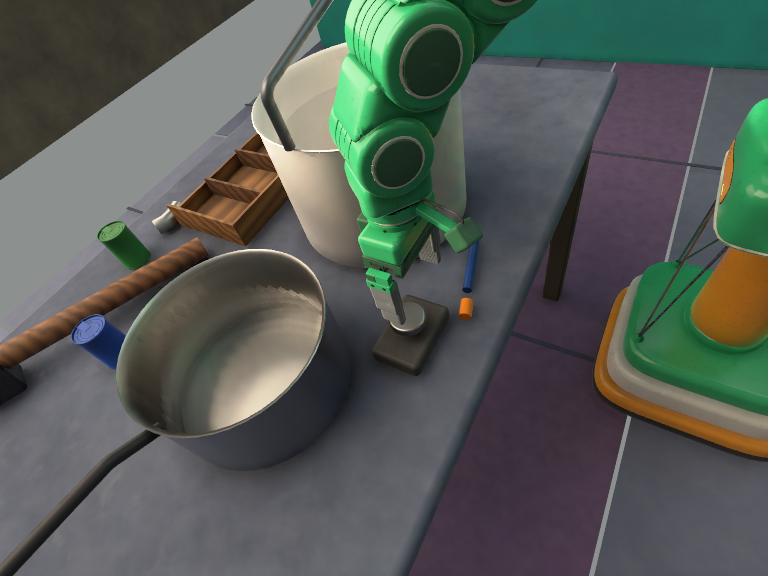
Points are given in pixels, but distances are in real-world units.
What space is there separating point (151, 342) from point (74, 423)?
22.7 centimetres

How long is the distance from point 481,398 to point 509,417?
2.780 feet

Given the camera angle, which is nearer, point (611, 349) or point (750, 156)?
point (750, 156)

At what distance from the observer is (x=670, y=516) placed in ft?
3.804

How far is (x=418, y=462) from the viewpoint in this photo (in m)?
0.573

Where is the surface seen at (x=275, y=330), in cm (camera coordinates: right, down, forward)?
(-18.5, 7.2, 74.5)

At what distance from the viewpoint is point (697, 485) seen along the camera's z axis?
1.191 metres

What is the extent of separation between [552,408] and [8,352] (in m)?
1.362

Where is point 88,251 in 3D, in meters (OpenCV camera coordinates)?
(-1.599, -0.198, 2.366)

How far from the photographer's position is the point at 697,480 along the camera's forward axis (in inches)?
47.15

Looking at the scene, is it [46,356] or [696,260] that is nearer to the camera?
[46,356]

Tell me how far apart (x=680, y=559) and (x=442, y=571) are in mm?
599

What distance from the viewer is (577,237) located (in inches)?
70.29

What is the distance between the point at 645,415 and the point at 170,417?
1.210 meters

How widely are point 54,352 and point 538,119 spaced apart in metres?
1.095

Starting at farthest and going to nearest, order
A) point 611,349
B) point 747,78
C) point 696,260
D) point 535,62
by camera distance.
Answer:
point 535,62 → point 747,78 → point 696,260 → point 611,349

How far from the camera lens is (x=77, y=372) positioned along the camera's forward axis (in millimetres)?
778

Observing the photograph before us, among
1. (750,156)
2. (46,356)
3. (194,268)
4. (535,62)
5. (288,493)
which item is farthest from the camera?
(535,62)

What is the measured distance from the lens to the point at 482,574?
1.155m

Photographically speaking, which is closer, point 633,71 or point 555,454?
point 555,454

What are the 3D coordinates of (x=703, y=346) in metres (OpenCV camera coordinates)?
(0.815, 0.149, 1.116)

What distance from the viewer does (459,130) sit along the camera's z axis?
69.1 cm

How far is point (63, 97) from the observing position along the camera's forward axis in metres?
3.268
